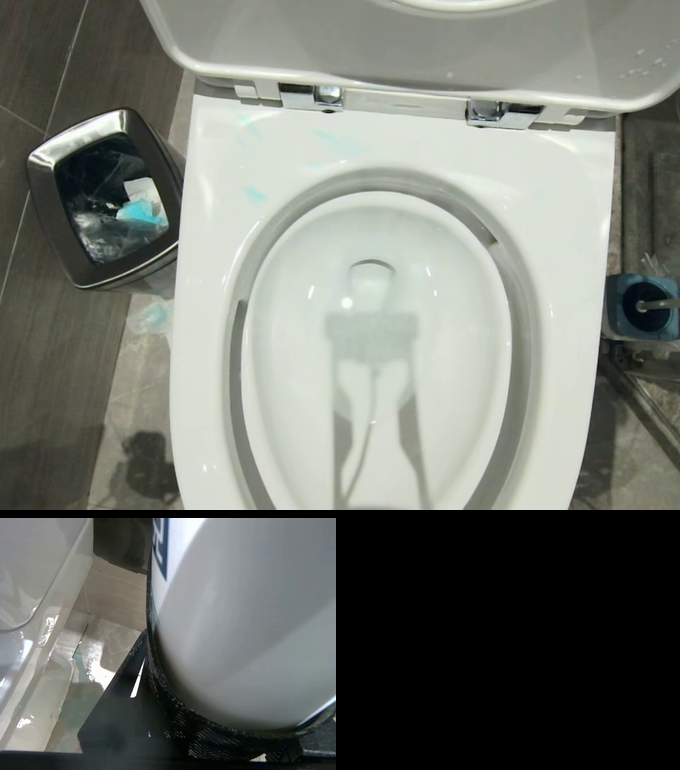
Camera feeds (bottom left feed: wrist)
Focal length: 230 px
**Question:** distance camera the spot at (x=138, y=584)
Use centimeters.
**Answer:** 45.8cm

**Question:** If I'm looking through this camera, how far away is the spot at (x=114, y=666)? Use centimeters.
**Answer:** 61.9cm

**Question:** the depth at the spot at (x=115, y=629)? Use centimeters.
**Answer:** 65.9cm

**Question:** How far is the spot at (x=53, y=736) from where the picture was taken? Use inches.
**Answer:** 20.7in

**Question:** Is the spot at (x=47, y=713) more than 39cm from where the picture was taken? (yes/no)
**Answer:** yes

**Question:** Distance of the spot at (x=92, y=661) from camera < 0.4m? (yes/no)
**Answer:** no

